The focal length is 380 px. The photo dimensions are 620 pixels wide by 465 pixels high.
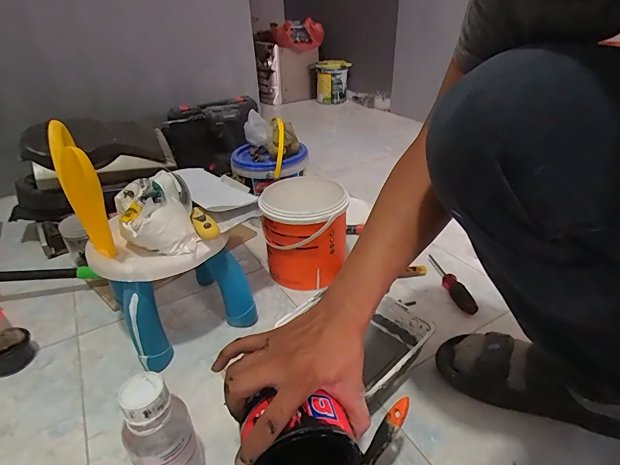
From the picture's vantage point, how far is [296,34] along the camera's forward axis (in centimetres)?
206.9

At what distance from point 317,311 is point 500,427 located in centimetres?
36.0

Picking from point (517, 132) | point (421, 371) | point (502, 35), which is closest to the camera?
point (517, 132)

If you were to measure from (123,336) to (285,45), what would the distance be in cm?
188.6

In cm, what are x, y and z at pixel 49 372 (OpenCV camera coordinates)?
(-44.8, 24.1, 64.3)

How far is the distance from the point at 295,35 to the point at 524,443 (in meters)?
2.110

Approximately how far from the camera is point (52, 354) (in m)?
0.674

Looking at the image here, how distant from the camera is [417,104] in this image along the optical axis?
6.097 ft

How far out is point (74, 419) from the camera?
1.843 feet

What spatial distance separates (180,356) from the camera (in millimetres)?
665

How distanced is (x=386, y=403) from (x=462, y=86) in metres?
0.460

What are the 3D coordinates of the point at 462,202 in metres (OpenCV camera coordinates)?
(0.129, -0.025, 0.321)

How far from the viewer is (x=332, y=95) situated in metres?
2.126

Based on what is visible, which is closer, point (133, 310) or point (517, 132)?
point (517, 132)

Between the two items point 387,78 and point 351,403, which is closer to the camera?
point 351,403

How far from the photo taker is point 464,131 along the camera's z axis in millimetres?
286

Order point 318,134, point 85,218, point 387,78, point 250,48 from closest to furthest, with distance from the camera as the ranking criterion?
1. point 85,218
2. point 250,48
3. point 318,134
4. point 387,78

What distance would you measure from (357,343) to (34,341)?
2.160 feet

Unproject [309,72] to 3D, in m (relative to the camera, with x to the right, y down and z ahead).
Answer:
(-0.004, -0.926, 2.190)

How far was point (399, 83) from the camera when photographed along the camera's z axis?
1836 millimetres

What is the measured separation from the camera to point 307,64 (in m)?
2.196

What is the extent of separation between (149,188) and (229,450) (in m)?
0.400

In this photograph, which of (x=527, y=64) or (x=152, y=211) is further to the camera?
(x=152, y=211)
